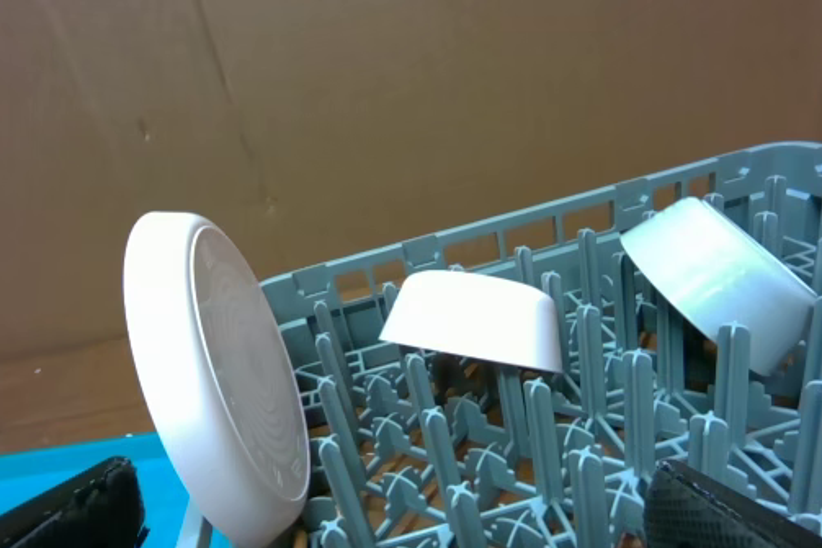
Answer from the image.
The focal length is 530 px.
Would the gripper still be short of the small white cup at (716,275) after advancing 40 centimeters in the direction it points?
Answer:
No.
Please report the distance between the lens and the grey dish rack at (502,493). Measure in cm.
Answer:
~30.9 centimeters.
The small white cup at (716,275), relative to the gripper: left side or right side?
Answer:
Right.
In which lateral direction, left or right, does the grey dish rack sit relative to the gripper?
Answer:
Right.
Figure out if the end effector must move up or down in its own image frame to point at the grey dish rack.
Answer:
Down.
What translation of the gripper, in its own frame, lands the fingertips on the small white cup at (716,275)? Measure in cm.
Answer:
Right by 17.0 centimeters, down by 3.6 centimeters, forward by 18.6 centimeters.
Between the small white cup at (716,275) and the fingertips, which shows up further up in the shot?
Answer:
The small white cup at (716,275).
